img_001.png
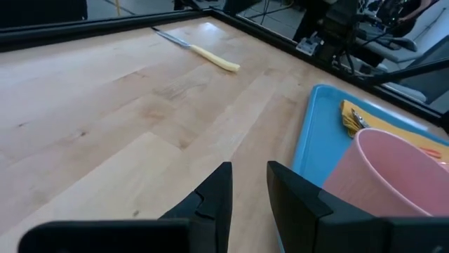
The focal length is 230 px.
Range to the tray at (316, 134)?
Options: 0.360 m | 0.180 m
0.360 m
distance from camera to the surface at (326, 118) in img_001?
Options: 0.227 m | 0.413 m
0.413 m
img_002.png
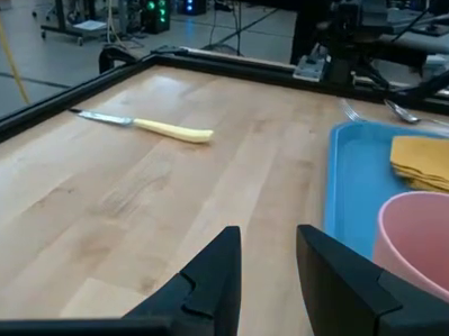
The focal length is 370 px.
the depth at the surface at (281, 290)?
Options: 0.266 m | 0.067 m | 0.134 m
0.266 m
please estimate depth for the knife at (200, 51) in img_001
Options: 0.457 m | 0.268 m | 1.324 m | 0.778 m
0.457 m
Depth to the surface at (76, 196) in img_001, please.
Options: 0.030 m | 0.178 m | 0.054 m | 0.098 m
0.178 m
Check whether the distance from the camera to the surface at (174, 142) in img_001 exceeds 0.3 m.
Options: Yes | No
No
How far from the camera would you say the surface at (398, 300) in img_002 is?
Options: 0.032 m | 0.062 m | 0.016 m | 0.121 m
0.062 m
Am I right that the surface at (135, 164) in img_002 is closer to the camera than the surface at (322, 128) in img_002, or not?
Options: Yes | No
Yes
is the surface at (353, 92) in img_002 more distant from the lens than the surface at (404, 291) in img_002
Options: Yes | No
Yes
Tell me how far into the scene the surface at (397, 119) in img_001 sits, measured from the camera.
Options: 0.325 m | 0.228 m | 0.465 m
0.465 m
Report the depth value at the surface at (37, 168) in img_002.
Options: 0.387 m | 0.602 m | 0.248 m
0.387 m
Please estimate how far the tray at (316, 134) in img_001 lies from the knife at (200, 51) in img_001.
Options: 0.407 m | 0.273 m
0.273 m
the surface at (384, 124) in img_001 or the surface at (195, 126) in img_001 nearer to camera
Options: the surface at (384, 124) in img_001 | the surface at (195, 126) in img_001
the surface at (195, 126) in img_001
